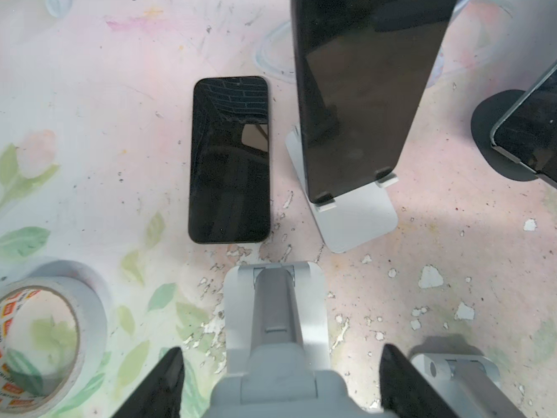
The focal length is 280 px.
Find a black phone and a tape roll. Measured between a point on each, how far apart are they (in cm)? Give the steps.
Black phone: at (230, 143), depth ≈ 25.8 cm
Tape roll: at (44, 319), depth ≈ 23.6 cm
Offset in the image plane ≈ 20.7 cm
Depth offset = 25.8 − 23.6 = 2.2 cm
Total distance = √(offset in the image plane² + depth offset²) = √(20.7² + 2.2²) = 20.8 cm
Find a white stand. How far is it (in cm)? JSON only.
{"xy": [355, 218], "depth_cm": 24.1}
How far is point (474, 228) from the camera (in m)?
0.246
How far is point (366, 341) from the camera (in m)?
0.228
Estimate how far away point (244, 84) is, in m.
0.270
